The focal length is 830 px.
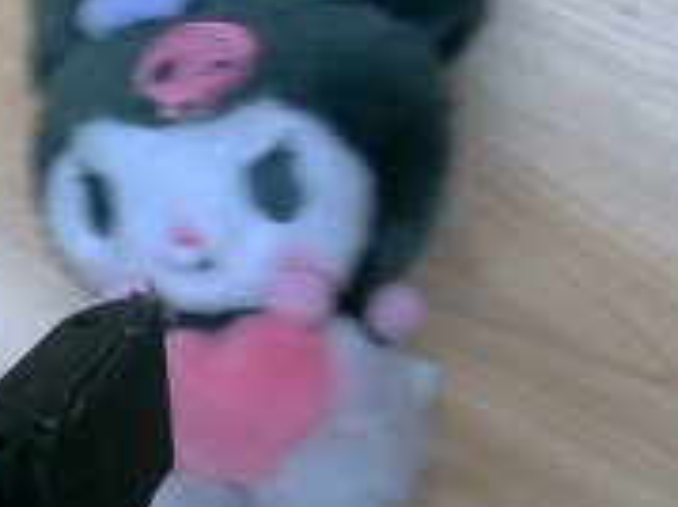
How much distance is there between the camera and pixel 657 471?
6.51 inches

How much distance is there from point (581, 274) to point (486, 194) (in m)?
0.026

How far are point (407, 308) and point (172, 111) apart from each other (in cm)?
5.1

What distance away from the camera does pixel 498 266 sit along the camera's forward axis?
0.171 meters

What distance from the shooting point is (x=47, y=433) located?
0.069 m

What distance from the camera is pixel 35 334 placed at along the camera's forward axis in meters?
0.179

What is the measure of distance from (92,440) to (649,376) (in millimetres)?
126

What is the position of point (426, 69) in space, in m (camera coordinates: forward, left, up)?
(0.136, -0.014, 0.030)

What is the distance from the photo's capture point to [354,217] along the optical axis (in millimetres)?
131

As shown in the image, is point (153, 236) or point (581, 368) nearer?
point (153, 236)

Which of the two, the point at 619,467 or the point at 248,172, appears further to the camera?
the point at 619,467

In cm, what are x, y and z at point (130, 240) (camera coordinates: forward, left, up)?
(13.5, 3.3, 0.2)

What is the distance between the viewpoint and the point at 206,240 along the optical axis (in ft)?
0.430

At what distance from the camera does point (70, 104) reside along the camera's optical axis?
0.137m

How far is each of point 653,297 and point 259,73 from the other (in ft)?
0.307

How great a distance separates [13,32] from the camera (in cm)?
18.2
